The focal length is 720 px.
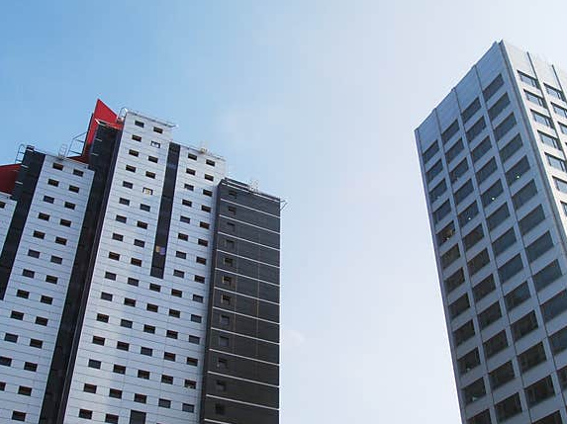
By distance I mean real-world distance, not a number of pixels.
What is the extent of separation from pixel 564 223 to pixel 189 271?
37197mm

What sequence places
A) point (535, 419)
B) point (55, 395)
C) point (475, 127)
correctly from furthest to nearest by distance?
1. point (475, 127)
2. point (55, 395)
3. point (535, 419)

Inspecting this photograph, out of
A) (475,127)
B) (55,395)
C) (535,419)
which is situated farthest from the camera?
(475,127)

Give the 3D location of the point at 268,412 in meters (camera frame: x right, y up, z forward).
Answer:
(-1.40, -18.90, 67.42)

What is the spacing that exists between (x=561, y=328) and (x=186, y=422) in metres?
33.2

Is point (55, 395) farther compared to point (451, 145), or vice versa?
point (451, 145)

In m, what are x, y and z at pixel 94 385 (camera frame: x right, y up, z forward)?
(-16.60, -15.31, 63.26)

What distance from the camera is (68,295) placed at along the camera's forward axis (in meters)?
69.5

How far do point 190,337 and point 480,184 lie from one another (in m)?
31.9

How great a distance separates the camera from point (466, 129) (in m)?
75.5

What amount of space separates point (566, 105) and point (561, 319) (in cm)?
2723

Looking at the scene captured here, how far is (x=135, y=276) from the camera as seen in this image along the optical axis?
72.4m

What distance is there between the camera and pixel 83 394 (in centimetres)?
6227

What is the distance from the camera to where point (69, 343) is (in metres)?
66.6

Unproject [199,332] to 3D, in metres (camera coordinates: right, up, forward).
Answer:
(-8.33, -11.97, 71.45)

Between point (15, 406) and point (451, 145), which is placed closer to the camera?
point (15, 406)

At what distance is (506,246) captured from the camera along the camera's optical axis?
207 feet

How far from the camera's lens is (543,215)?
6042 centimetres

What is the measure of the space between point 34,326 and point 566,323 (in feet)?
150

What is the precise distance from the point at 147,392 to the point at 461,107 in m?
43.4

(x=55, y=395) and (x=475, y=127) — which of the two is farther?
(x=475, y=127)

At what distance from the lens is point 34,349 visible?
64461 millimetres

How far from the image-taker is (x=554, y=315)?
5490 centimetres
